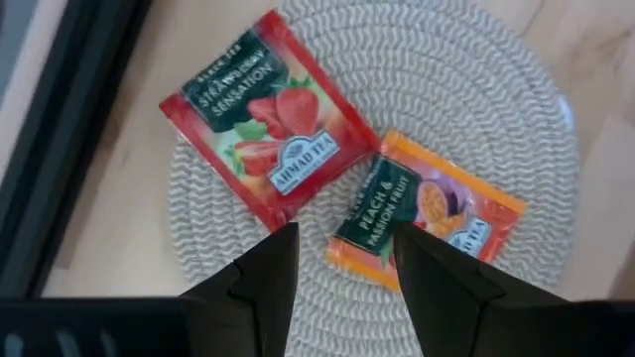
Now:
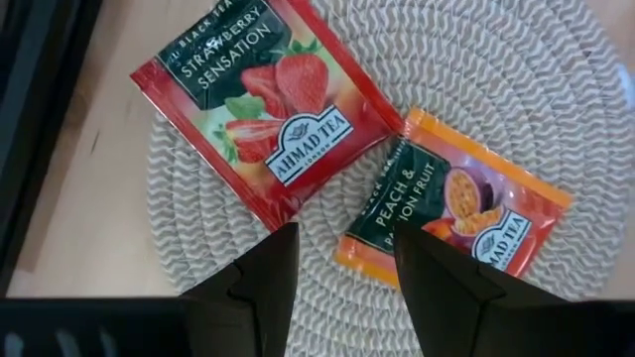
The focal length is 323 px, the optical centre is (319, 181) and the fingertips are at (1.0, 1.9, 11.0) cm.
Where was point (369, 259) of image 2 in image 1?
[355, 258]
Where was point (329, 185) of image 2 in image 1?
[320, 195]
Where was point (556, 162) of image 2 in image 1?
[511, 175]
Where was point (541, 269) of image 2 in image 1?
[503, 267]
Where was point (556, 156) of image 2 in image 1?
[511, 170]
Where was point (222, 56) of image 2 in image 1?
[233, 89]
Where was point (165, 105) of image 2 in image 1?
[185, 129]
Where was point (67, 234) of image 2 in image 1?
[98, 237]
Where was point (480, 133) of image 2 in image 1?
[447, 151]
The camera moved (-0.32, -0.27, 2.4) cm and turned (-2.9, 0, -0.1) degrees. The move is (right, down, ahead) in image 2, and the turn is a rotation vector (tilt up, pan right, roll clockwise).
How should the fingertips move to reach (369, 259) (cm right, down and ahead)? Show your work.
Same point in image 1: (355, 258)
Lens distortion: small
With the camera's turn undone = (355, 258) rotated by (2.9, 0, 0.1) degrees = (354, 241)
Disparity in y = 241 − 259 = -18 px
Pixels from centre = 241 − 181 = 60 px
Depth = (focal length × move down − pixels from centre × move ahead) / disparity = (323 × (-0.27) − 60 × 2.4) / (-18) = (-87.21 − 144) / (-18) = -231.21 / (-18) = 12.8 cm
Right of the camera = (x − centre x) × depth / focal length = (369 − 319) × 12.8 / 323 = 2.0 cm
Down from the camera = (y − centre y) × depth / focal length = (259 − 181) × 12.8 / 323 = 3.1 cm
Offset = (right, down, depth) − fingertips = (2.0, 3.1, 12.8) − (1.0, 1.9, 11.0) = (1.0, 1.2, 1.8) cm
Between the fingers? maybe
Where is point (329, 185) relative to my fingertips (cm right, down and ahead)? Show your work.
Same point in image 1: (320, 195)
Lens distortion: small
With the camera's turn undone = (320, 195) rotated by (2.9, 0, 0.1) degrees = (320, 179)
Disparity in x = 320 − 329 = -9 px, too small to triangulate
Depth ≈ 12.4 cm
Right of the camera = (x − centre x) × depth / focal length = (329 − 319) × 12.4 / 323 = 0.4 cm
Down from the camera = (y − centre y) × depth / focal length = (185 − 181) × 12.4 / 323 = 0.2 cm
Offset = (right, down, depth) − fingertips = (0.4, 0.2, 12.4) − (1.0, 1.9, 11.0) = (-0.6, -1.7, 1.4) cm
Between the fingers? no
